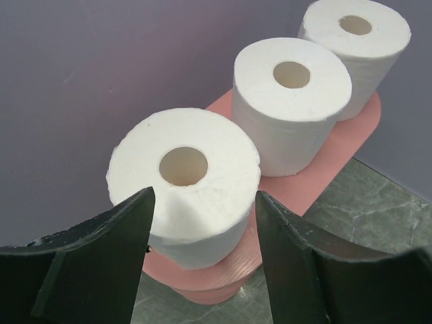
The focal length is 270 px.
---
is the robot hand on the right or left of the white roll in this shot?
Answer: Left.
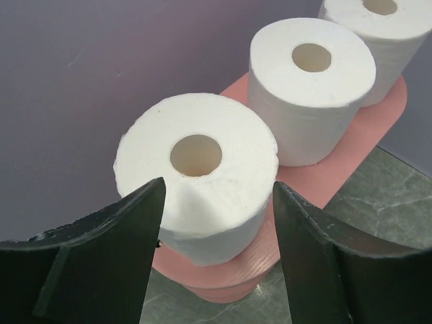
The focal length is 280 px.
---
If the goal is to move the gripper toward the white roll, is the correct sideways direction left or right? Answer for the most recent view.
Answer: Right.
